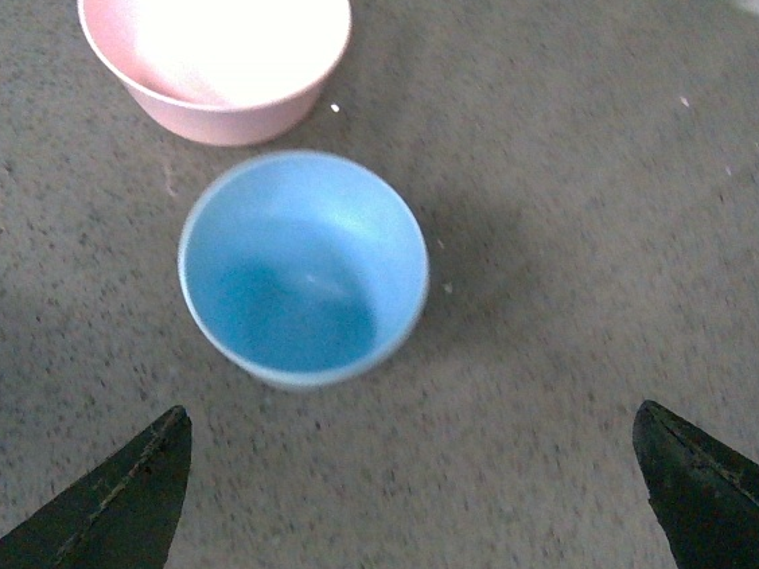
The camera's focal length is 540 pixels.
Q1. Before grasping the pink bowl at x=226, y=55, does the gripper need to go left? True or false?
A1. true

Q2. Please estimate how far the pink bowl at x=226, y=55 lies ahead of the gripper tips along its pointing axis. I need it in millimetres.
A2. Estimated 232 millimetres.

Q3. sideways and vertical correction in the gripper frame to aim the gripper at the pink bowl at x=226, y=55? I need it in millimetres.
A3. It's 83 millimetres left and 40 millimetres up in the gripper's frame.

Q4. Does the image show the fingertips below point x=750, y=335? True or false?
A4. True.

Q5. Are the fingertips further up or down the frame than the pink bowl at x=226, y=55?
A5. In the frame, the fingertips appear further down.

